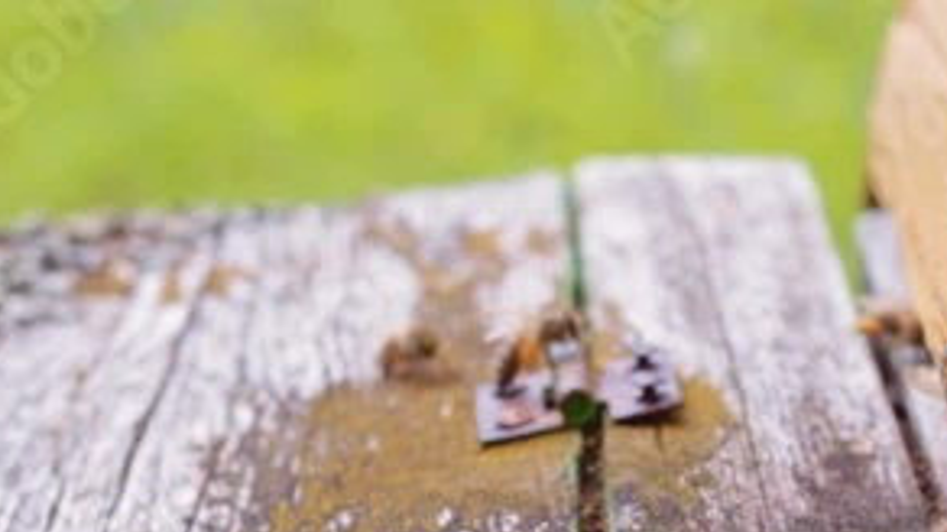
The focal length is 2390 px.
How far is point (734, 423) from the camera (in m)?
0.43
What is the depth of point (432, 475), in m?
0.43
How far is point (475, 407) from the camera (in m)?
0.45
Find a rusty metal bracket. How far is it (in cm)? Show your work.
Pixel: (575, 400)
Opposite edges: (475, 416), (676, 377)
Apparent size = √((676 − 475)² + (416 − 377)²) = 205 px
Actual size ≈ 3.8 cm
Depth = focal length × actual size ÷ apparent size = 2390 × 3.8 ÷ 205 = 44.3 cm
